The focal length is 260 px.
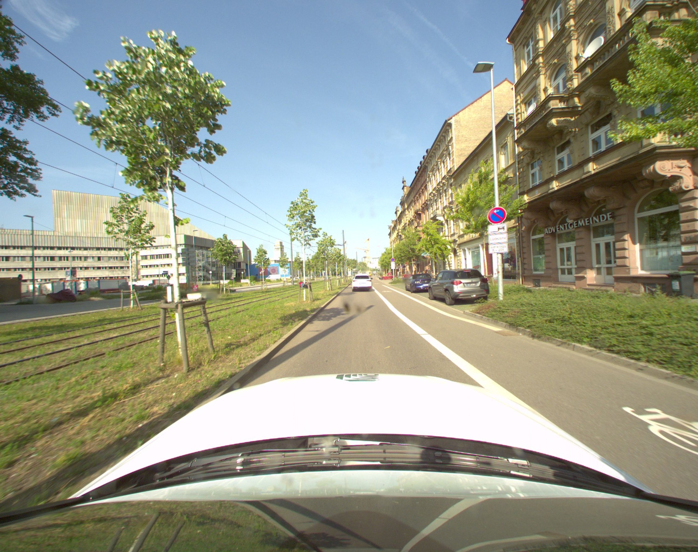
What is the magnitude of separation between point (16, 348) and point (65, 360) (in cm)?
333

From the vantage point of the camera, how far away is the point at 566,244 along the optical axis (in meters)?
14.8

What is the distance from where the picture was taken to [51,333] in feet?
29.5

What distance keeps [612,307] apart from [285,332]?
738 cm

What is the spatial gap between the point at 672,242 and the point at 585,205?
3855 millimetres

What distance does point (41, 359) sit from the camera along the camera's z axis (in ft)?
18.7

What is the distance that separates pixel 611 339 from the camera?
15.0 feet

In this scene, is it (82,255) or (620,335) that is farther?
(82,255)

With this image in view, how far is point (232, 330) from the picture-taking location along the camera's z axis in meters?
7.76

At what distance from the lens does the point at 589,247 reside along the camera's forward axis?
13.1m

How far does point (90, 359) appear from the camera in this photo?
552 centimetres

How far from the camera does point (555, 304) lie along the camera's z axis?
22.7 ft

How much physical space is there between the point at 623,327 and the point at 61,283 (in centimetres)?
8056

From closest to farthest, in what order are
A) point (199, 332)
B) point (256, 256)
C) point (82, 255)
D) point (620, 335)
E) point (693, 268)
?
point (620, 335), point (199, 332), point (693, 268), point (256, 256), point (82, 255)

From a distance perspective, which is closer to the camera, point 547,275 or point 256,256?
point 547,275

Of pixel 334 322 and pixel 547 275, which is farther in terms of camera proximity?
pixel 547 275

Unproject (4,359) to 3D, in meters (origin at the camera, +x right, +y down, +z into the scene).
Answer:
(-7.76, 1.87, 5.80)

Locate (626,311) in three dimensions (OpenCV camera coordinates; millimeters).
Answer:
(5195, 693, 4983)

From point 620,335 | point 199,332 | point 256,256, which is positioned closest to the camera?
point 620,335

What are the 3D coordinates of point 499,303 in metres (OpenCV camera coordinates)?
(4.66, 0.90, 8.32)

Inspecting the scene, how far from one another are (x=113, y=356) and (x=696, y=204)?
57.0 ft

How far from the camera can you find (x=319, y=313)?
10.4 meters

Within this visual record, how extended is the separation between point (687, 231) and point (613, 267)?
303 cm
